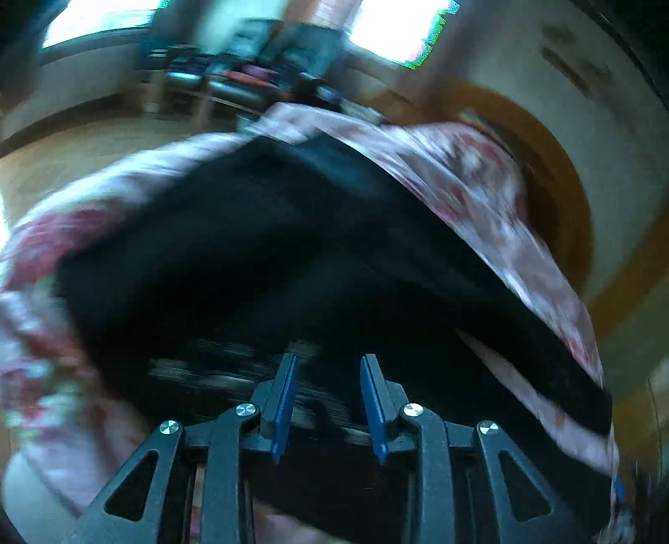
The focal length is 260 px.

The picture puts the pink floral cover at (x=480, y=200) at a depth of 22.0 inches.
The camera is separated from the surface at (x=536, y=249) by 21.4 inches.
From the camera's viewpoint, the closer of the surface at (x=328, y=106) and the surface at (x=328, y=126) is the surface at (x=328, y=126).
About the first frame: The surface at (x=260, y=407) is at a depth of 3.1 inches.
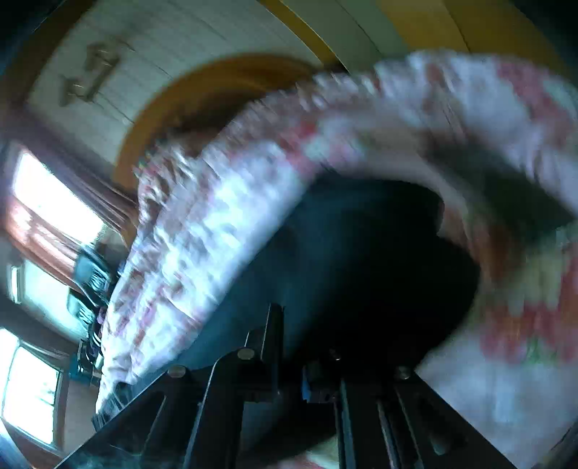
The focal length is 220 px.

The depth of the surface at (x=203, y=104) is 51.8 inches.
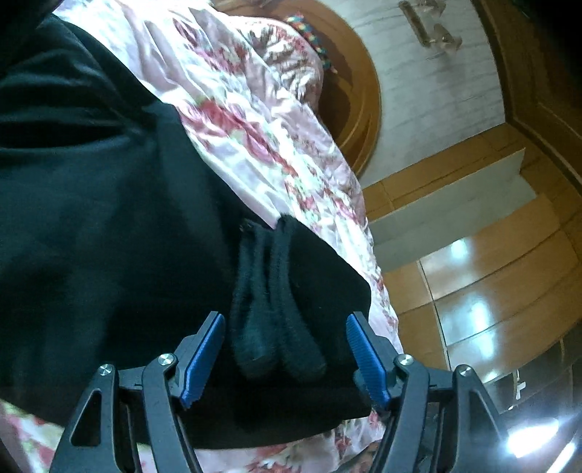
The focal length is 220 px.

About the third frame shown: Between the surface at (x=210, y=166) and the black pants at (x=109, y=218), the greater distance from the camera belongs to the surface at (x=210, y=166).
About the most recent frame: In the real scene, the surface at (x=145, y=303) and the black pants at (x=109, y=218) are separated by 2.1 inches, point to point.
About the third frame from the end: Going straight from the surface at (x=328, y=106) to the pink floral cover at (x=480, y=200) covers 53.7 inches.
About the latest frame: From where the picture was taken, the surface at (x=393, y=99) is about 55.4 inches away.
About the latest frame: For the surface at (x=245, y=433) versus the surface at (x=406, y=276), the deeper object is the surface at (x=406, y=276).
